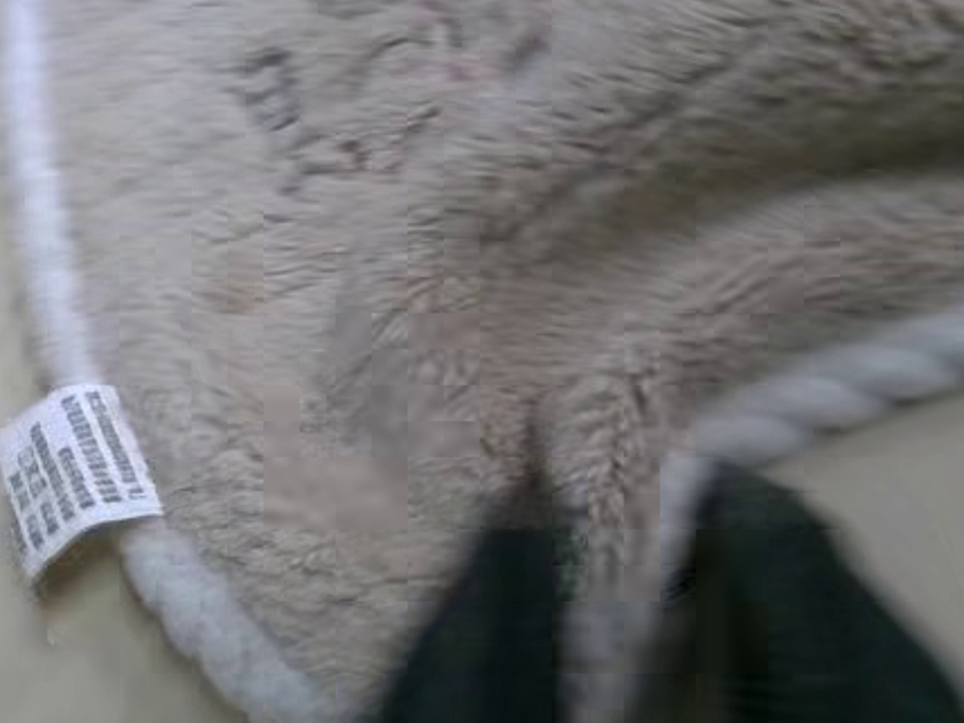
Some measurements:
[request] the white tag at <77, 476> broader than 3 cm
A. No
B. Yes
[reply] A.
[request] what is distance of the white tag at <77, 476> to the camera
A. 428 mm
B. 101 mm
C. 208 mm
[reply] B.
